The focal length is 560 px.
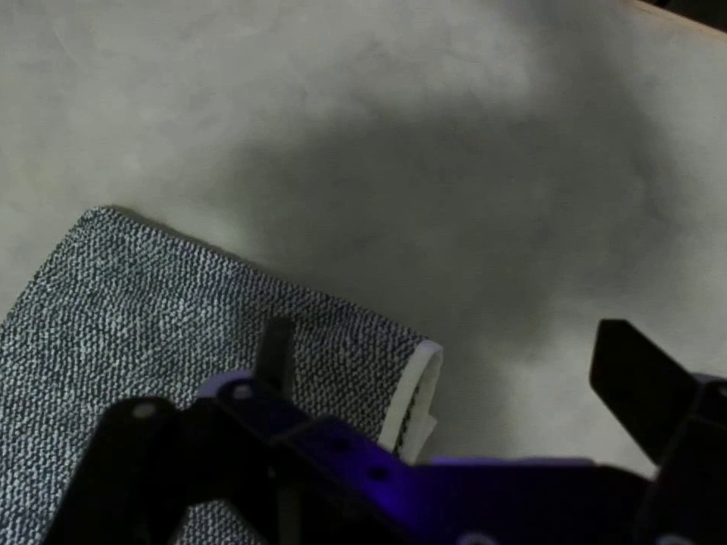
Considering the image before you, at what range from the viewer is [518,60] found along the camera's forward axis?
36.6 cm

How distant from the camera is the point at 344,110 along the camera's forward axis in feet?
1.126

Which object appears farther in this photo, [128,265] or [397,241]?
[397,241]

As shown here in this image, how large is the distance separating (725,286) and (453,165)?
17.5cm

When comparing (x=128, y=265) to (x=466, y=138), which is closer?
(x=128, y=265)

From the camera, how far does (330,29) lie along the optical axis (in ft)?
1.178

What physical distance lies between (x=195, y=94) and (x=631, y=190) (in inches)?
10.77

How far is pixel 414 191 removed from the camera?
333 mm

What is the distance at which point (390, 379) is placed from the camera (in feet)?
0.828

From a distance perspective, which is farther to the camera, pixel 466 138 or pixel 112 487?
pixel 466 138

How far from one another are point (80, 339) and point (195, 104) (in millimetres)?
156

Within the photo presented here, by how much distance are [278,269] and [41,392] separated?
0.131 m

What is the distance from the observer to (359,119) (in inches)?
13.48

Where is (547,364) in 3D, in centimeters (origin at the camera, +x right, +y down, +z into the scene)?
(10.2, 5.1, 31.2)

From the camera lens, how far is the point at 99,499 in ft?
0.274

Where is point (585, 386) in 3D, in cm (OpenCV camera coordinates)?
(12.2, 6.3, 31.1)

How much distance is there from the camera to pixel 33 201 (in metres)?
0.309

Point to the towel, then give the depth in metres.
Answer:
[160, 303], 0.276 metres
